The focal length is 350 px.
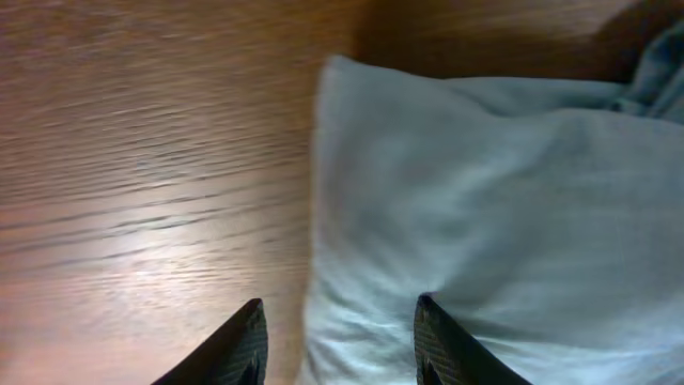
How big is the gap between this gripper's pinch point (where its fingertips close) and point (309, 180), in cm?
4.8

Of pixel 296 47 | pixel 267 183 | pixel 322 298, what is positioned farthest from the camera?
pixel 322 298

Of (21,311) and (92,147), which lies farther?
(21,311)

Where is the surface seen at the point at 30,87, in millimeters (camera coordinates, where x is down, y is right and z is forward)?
(-32, -95, 105)

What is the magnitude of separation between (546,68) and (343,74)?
6.0 centimetres

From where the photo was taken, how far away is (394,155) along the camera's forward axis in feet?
0.37

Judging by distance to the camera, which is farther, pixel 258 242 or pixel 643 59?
pixel 258 242

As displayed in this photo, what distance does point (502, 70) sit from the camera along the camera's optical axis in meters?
0.10

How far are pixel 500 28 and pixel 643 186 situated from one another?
75mm

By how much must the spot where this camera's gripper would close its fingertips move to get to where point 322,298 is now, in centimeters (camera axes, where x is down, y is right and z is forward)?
(1.1, -0.8, 5.3)

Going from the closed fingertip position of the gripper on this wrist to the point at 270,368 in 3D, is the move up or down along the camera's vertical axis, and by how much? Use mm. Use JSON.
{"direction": "down", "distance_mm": 59}

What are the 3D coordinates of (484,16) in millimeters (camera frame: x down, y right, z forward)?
(-48, 39, 94)

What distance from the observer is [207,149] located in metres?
0.12

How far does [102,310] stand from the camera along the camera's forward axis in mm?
159

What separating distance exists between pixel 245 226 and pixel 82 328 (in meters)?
0.11

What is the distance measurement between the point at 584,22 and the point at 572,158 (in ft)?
0.13

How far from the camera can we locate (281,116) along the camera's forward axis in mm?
109

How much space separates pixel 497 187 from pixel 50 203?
0.16 m

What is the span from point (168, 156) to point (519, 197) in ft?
0.40

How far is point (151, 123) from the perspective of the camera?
0.363 feet

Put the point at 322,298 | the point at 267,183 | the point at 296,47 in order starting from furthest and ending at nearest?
1. the point at 322,298
2. the point at 267,183
3. the point at 296,47

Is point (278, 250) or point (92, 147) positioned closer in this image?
point (92, 147)

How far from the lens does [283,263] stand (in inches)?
5.64

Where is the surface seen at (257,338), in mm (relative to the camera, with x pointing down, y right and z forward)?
(36, -21, 85)

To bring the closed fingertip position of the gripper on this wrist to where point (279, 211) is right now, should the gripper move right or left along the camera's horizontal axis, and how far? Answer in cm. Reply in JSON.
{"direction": "left", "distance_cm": 2.3}

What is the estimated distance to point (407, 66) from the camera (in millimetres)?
101

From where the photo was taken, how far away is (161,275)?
0.15m
